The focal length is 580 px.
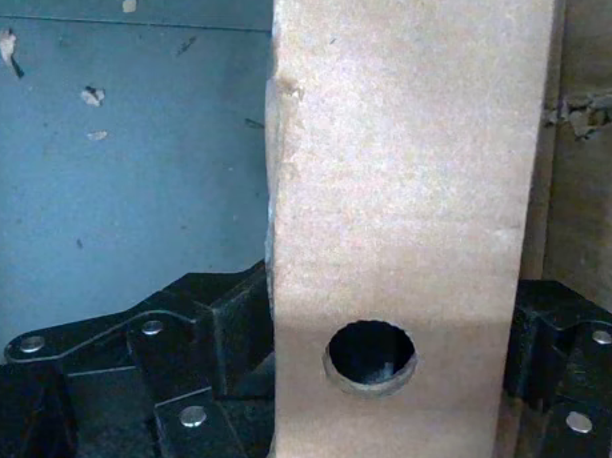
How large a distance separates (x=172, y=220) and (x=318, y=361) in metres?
0.150

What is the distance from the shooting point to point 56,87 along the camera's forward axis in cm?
23.7

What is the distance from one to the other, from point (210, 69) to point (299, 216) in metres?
0.143

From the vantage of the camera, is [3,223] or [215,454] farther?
[3,223]

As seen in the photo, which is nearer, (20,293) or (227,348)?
(227,348)

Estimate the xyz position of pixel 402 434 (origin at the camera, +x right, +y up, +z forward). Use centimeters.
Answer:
(2.1, -4.5, 12.5)

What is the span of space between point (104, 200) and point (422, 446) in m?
0.179

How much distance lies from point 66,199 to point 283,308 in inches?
6.48

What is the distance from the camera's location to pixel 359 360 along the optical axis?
5.12 inches

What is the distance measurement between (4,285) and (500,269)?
223 millimetres

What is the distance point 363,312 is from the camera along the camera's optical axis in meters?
0.120

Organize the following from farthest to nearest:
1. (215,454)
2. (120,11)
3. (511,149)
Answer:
(120,11) → (511,149) → (215,454)

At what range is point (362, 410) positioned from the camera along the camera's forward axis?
0.408 feet

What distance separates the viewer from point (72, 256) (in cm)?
25.8

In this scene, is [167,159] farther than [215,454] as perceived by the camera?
Yes

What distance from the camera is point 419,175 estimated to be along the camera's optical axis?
113mm

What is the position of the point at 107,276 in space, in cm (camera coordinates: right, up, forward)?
(-8.8, -2.1, 26.1)

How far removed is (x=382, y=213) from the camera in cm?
11.5

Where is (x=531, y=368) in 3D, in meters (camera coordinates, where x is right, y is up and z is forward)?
(0.048, -0.030, 0.121)

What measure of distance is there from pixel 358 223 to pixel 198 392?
4.5 cm

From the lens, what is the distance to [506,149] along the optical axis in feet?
0.365

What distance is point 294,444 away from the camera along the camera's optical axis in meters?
0.127

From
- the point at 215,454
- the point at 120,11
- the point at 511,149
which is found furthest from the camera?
the point at 120,11
